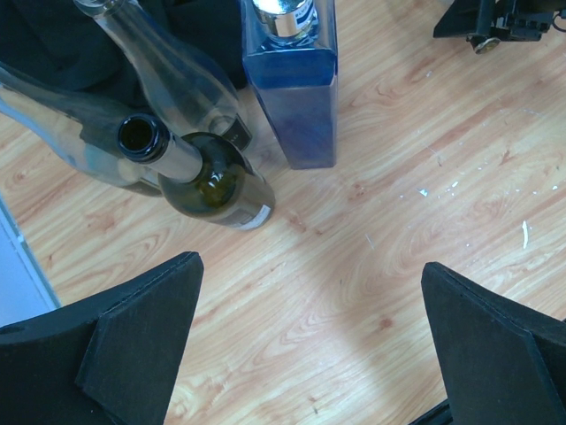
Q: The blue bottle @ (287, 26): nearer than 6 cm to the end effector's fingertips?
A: No.
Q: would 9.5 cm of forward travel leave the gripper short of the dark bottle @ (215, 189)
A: Yes.
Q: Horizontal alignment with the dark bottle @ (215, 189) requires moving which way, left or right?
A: Left.
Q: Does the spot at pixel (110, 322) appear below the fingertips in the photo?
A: Yes.
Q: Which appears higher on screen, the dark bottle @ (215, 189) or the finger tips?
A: The dark bottle @ (215, 189).
